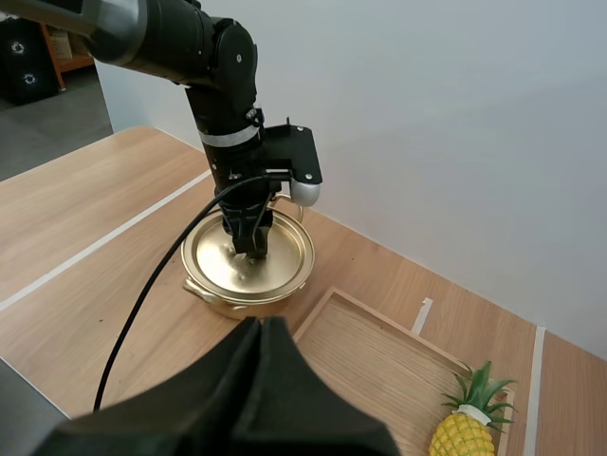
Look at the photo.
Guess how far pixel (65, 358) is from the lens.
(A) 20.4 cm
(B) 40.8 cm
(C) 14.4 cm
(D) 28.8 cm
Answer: (B) 40.8 cm
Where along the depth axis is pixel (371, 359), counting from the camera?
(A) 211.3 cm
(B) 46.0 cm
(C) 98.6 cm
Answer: (B) 46.0 cm
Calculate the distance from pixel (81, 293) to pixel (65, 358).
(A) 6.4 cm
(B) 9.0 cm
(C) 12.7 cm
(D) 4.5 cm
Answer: (B) 9.0 cm
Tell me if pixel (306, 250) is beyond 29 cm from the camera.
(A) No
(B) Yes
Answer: (B) Yes
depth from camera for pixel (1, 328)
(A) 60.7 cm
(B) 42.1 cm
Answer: (B) 42.1 cm
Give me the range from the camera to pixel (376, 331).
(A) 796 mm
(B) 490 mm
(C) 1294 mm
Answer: (B) 490 mm
